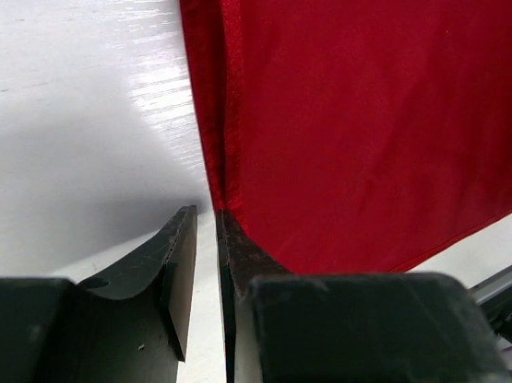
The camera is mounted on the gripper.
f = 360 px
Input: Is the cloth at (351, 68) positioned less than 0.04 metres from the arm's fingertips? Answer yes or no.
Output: No
